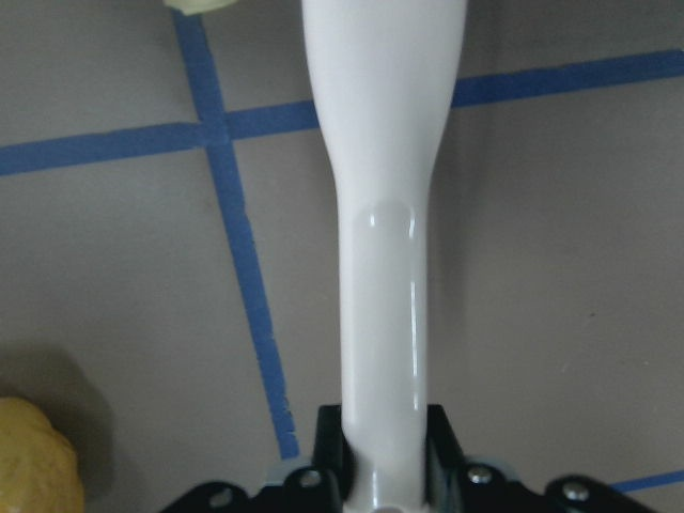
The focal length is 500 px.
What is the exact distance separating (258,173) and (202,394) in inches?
4.32

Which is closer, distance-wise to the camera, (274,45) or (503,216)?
(274,45)

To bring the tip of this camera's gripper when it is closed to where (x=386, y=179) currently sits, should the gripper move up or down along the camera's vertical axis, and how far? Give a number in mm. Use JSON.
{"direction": "up", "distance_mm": 78}

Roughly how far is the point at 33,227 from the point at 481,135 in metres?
0.173

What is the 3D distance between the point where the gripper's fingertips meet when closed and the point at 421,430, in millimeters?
29

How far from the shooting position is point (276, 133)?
18.1cm

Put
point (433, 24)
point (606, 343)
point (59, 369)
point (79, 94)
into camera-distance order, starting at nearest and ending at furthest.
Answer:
point (433, 24) → point (79, 94) → point (59, 369) → point (606, 343)

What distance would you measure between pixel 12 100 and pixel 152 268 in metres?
0.075

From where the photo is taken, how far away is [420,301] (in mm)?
131

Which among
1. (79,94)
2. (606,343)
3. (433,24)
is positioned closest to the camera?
(433,24)

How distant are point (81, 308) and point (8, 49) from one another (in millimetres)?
99

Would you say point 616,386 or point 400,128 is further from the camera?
point 616,386

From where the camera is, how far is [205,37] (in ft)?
0.541

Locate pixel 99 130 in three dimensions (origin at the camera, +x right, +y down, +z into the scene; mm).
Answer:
(-86, -45, 174)

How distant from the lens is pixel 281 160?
0.609ft

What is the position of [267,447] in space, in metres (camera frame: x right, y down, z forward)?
(-0.038, 0.095, 0.249)

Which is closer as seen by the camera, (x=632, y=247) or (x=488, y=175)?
(x=488, y=175)

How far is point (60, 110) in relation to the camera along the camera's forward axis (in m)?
0.169

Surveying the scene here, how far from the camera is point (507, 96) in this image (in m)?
0.185

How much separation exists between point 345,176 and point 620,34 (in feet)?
0.416

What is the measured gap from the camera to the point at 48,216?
185 millimetres

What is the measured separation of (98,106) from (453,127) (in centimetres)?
12.7

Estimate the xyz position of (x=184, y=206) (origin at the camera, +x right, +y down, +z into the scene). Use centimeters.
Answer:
(-6.1, -2.0, 18.9)

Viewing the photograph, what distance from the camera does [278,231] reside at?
0.198 metres

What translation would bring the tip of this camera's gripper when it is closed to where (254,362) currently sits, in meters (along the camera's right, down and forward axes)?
(-0.052, -0.010, 0.065)

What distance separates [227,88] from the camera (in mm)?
172

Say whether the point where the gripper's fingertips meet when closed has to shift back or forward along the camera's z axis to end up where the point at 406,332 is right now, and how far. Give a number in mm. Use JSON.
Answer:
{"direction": "back", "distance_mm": 31}
